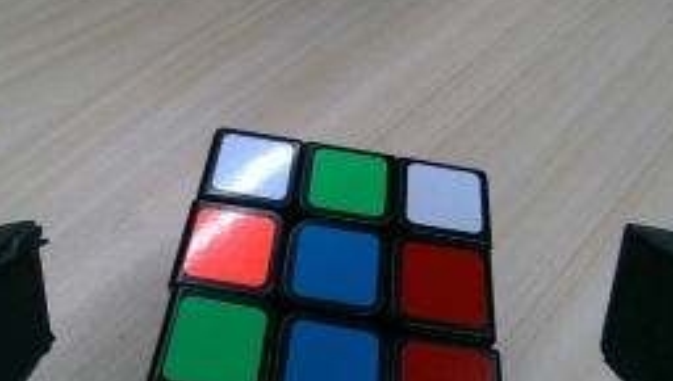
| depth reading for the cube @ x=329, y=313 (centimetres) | 9.7 |
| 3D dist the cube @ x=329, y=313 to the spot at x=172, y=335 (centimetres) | 2.7 |
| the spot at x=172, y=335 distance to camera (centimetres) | 9.0 |
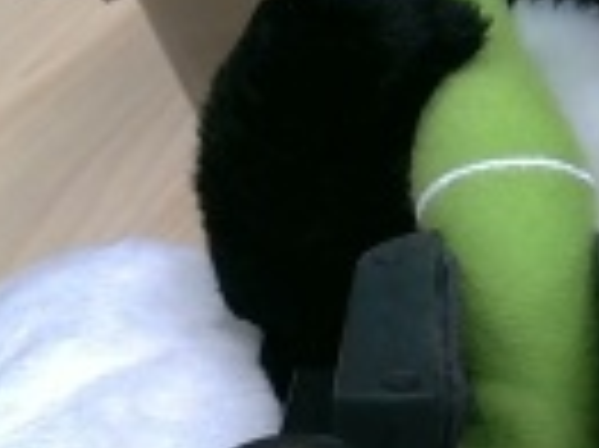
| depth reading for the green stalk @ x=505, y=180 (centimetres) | 10.9 |
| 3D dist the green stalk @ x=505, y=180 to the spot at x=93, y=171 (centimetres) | 27.4 |
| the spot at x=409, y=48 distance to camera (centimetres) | 12.6 |
